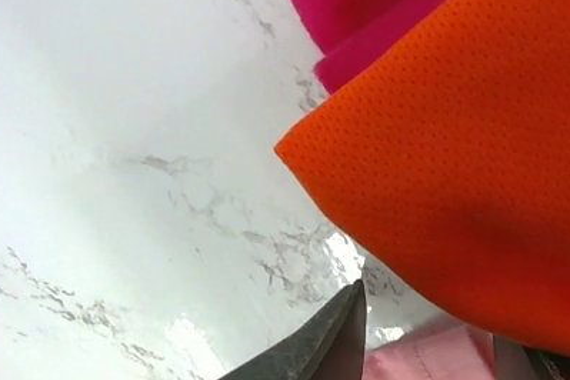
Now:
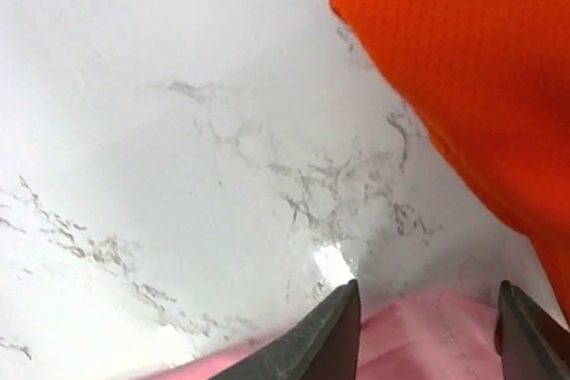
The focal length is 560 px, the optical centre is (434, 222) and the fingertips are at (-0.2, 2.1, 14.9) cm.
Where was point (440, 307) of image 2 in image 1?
[421, 355]
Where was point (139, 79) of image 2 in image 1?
[114, 154]
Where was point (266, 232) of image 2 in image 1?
[244, 294]
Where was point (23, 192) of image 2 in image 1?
[12, 261]
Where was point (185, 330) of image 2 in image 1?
out of view
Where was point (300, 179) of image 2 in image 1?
[273, 245]
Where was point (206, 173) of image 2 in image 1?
[183, 241]
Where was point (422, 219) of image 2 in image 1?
[391, 281]
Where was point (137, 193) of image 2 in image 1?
[120, 261]
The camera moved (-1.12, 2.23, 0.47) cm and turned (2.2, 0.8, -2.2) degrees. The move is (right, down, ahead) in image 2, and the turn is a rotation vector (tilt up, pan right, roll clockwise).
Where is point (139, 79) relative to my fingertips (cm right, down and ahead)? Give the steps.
Same point in image 1: (114, 154)
Lens distortion: small
Corrected for the turn = (114, 154) rotated by (-2.2, -0.8, 2.2) degrees = (107, 163)
Shift in y = 163 − 79 = 84 px
Pixels from centre = 163 − 222 = -59 px
Depth = (focal length × move down − pixels from centre × move ahead) ÷ shift = (560 × 2.23 − (-59) × 0.47) ÷ 84 = (1248.8 − (-27.73)) ÷ 84 = 1276.53 ÷ 84 = 15.2 cm
Right of the camera = (x − centre x) × depth ÷ focal length = (139 − 434) × 15.2 ÷ 560 = -8.0 cm
Down from the camera = (y − centre y) × depth ÷ focal length = (79 − 222) × 15.2 ÷ 560 = -3.9 cm
From the fingertips = (right, down, depth) − fingertips = (-8.0, -3.9, 15.2) − (-0.2, 2.1, 14.9) = (-7.8, -6.0, 0.3) cm
Would closing now pinch that exact spot? no
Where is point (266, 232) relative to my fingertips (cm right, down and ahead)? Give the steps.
Same point in image 1: (244, 294)
Lens distortion: small
Corrected for the turn = (244, 294) rotated by (-2.2, -0.8, 2.2) degrees = (231, 309)
Shift in y = 309 − 232 = 77 px
Pixels from centre = 309 − 222 = 87 px
Depth = (focal length × move down − pixels from centre × move ahead) ÷ shift = (560 × 2.23 − 87 × 0.47) ÷ 77 = (1248.8 − 40.89) ÷ 77 = 1207.91 ÷ 77 = 15.7 cm
Right of the camera = (x − centre x) × depth ÷ focal length = (266 − 434) × 15.7 ÷ 560 = -4.7 cm
Down from the camera = (y − centre y) × depth ÷ focal length = (232 − 222) × 15.7 ÷ 560 = 0.3 cm
From the fingertips = (right, down, depth) − fingertips = (-4.7, 0.3, 15.7) − (-0.2, 2.1, 14.9) = (-4.5, -1.8, 0.8) cm
Would closing now pinch that exact spot? no
